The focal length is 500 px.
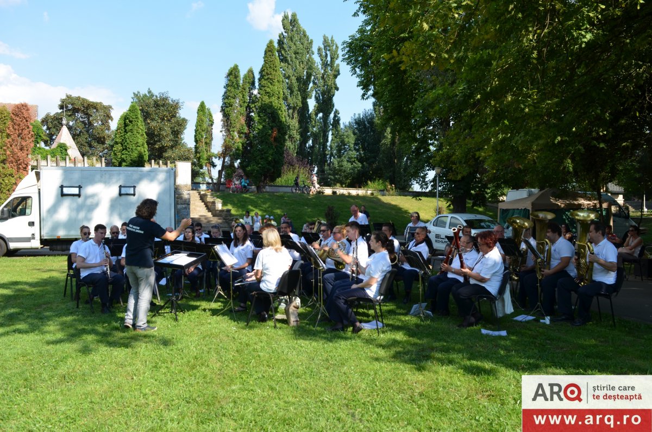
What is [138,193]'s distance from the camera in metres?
19.1

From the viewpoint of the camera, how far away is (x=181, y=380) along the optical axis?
16.6 feet

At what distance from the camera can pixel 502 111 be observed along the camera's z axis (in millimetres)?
10195

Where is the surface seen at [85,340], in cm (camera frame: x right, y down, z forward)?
(-321, 166, 661)

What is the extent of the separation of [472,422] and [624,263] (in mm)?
12253

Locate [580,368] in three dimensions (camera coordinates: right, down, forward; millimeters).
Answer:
(2718, 1624, 5289)

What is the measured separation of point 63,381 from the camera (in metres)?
5.05

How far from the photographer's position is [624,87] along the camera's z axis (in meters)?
10.5

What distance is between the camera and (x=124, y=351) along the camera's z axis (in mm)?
6035

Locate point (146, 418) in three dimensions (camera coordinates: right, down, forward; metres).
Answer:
(-1.52, 1.71, 4.19)

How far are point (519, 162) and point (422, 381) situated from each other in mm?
11197

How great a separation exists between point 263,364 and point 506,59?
711cm

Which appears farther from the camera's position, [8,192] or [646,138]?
[8,192]

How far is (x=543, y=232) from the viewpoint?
9.73 metres

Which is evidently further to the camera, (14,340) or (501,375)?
(14,340)

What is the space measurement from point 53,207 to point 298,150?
111 feet

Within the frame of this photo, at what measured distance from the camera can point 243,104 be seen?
43.3m

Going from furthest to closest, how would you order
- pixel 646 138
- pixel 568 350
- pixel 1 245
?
pixel 1 245 > pixel 646 138 > pixel 568 350

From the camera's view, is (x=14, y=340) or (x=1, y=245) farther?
(x=1, y=245)

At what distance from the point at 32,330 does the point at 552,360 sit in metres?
6.99

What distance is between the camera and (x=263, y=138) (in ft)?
128

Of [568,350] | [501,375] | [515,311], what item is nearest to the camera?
[501,375]

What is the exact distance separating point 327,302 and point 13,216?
1553 centimetres
